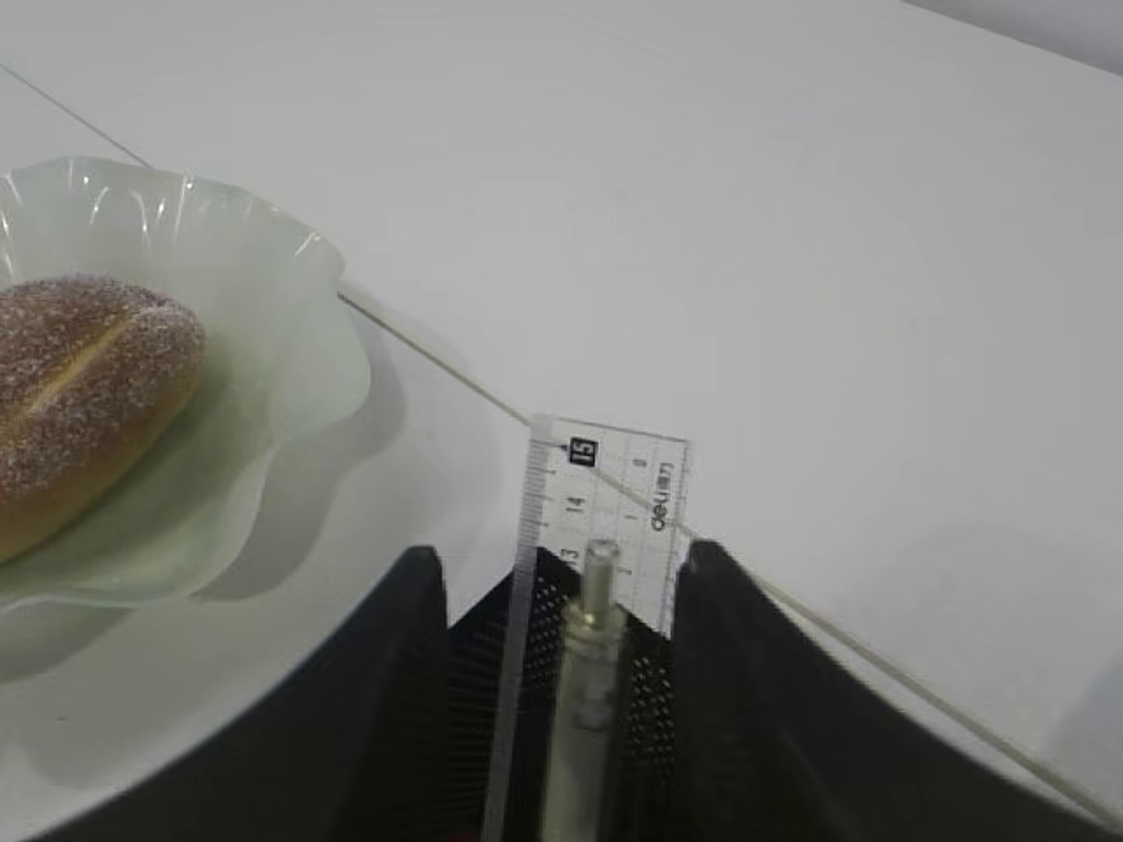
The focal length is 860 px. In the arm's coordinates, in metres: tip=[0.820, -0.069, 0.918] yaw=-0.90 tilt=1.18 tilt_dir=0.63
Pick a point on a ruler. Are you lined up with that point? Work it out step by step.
Ruler: pixel (586, 507)
Going straight down, the gripper lands at: (531, 698)
Gap right in the image ~ 0.009 m
Gap up in the image ~ 0.027 m
Image right, in the arm's axes = (cos(yaw), sin(yaw)) = (cos(-0.90), sin(-0.90)) = (0.622, -0.783)
Image up, in the arm's axes = (-sin(yaw), cos(yaw)) = (0.783, 0.622)
Move = gap right * image right + gap up * image up = 0.009 * (0.622, -0.783) + 0.027 * (0.783, 0.622) = (0.027, 0.010) m
New position = tip + move = (0.820, -0.069) + (0.027, 0.010) = (0.847, -0.059) m
Distance to move = sqrt(0.027**2 + 0.010**2) = 0.029 m
Lined up (within 0.02 m)? 0.029 >= 0.02, so no
